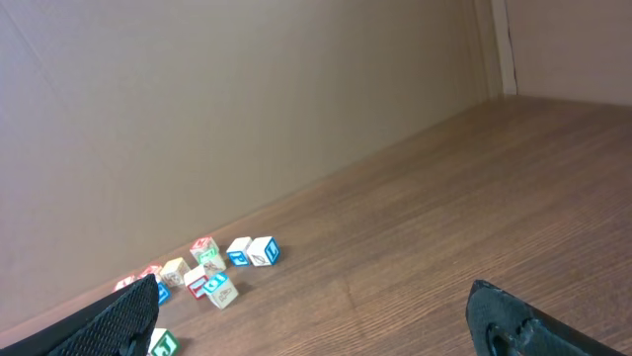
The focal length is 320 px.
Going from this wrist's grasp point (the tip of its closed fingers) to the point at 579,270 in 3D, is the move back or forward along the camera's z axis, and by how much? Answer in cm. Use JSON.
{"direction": "forward", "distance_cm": 18.1}

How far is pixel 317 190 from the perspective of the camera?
618 millimetres

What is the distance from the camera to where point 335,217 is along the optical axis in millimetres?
507

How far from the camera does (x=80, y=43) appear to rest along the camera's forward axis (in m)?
0.494

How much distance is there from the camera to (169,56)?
527 millimetres

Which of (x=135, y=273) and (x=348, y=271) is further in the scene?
(x=135, y=273)

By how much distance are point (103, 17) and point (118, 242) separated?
0.393 metres

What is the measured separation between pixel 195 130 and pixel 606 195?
58.2 cm

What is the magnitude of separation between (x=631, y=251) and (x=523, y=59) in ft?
1.516

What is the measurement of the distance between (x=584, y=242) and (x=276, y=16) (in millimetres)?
523

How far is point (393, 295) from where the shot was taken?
329mm

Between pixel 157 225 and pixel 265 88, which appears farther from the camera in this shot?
pixel 157 225

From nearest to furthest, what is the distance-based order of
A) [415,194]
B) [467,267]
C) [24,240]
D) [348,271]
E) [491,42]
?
[467,267] → [348,271] → [415,194] → [24,240] → [491,42]

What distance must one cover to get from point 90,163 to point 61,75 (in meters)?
0.147

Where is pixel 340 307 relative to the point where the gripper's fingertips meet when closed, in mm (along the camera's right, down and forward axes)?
(29, 104, 248)

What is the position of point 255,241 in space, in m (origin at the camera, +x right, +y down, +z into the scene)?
(-0.085, 0.096, 0.474)

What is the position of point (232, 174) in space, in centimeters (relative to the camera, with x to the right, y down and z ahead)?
(-15.4, -0.5, 61.3)

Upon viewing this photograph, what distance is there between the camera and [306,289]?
388mm

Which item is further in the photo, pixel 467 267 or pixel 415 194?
pixel 415 194

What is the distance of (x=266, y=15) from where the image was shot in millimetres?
539

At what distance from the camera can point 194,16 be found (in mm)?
516

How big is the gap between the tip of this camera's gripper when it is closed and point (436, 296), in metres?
0.258

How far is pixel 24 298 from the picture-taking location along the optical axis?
0.602m

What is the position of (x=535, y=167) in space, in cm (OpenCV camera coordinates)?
(29.6, -1.3, 42.2)

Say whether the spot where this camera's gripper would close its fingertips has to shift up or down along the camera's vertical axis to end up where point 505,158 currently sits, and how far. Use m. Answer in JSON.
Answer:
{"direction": "up", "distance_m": 0.062}

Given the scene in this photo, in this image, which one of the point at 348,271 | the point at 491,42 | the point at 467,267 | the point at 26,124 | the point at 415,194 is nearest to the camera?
the point at 467,267

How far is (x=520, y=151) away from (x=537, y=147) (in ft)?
0.070
